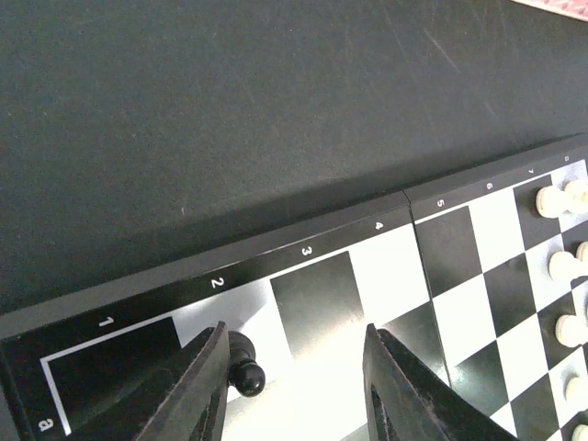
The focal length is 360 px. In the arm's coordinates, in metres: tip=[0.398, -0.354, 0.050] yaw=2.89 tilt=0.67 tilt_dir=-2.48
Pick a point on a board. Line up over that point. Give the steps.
Board: pixel (437, 262)
Going straight down, the gripper lands at: (268, 330)
Gap right in the image ≈ 0.073 m
Gap up in the image ≈ 0.021 m
Image right, in the arm's axes = (cos(yaw), sin(yaw)) = (cos(2.89), sin(2.89)) = (-0.969, 0.249)
Image up, in the arm's axes = (-sin(yaw), cos(yaw)) = (-0.249, -0.969)
Move = gap right × image right + gap up × image up = 0.073 × (-0.969, 0.249) + 0.021 × (-0.249, -0.969) = (-0.076, -0.002) m
Goal = tip + move = (0.398, -0.354) + (-0.076, -0.002) = (0.322, -0.356) m
Distance to move = √((-0.076)² + (-0.002)²) = 0.076 m
Lined up to begin with (within 0.02 m)? 0.076 ≥ 0.02, so no
